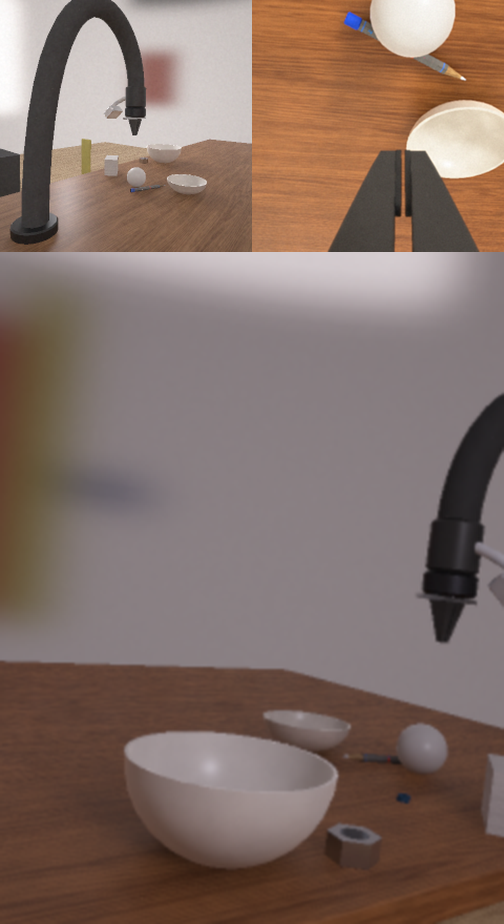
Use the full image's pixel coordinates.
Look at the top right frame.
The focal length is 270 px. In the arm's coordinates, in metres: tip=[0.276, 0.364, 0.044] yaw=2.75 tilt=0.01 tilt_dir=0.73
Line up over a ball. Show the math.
Ball: pixel (412, 17)
Spot straight below the gripper: (403, 23)
Offset right in the picture ~ 0.006 m
Offset up in the picture ~ 0.005 m
Picture right, in the arm's axes = (cos(yaw), sin(yaw)) = (cos(2.75), sin(2.75)) = (-0.924, 0.382)
Picture up, in the arm's axes = (-sin(yaw), cos(yaw)) = (-0.382, -0.924)
Move = offset right * picture right + offset up * picture up = 0.006 * (-0.924, 0.382) + 0.005 * (-0.382, -0.924) = (-0.007, -0.002) m
Goal = tip + move = (0.276, 0.364) + (-0.007, -0.002) = (0.269, 0.362) m
Distance to move = sqrt((-0.007)**2 + (-0.002)**2) = 0.007 m
Lined up before the move (within 0.02 m)? 0.007 < 0.02, so yes
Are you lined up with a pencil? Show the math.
Pencil: pixel (425, 59)
Spot straight below the gripper: (403, 23)
Offset right in the picture ~ 0.021 m
Offset up in the picture ~ -0.058 m
Picture right, in the arm's axes = (cos(yaw), sin(yaw)) = (cos(2.75), sin(2.75)) = (-0.924, 0.382)
Picture up, in the arm's axes = (-sin(yaw), cos(yaw)) = (-0.382, -0.924)
Move = offset right * picture right + offset up * picture up = 0.021 * (-0.924, 0.382) + (-0.058) * (-0.382, -0.924) = (0.003, 0.062) m
Goal = tip + move = (0.276, 0.364) + (0.003, 0.062) = (0.279, 0.426) m
Distance to move = sqrt(0.003**2 + 0.062**2) = 0.062 m
Lined up (within 0.02 m)? 0.062 >= 0.02, so no
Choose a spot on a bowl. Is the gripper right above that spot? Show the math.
Bowl: pixel (464, 138)
Spot straight below the gripper: (403, 23)
Offset right in the picture ~ 0.075 m
Offset up in the picture ~ -0.174 m
Picture right, in the arm's axes = (cos(yaw), sin(yaw)) = (cos(2.75), sin(2.75)) = (-0.924, 0.382)
Picture up, in the arm's axes = (-sin(yaw), cos(yaw)) = (-0.382, -0.924)
Move = offset right * picture right + offset up * picture up = 0.075 * (-0.924, 0.382) + (-0.174) * (-0.382, -0.924) = (-0.003, 0.189) m
Goal = tip + move = (0.276, 0.364) + (-0.003, 0.189) = (0.273, 0.553) m
Distance to move = sqrt((-0.003)**2 + 0.189**2) = 0.189 m
Lined up (within 0.02 m)? 0.189 >= 0.02, so no
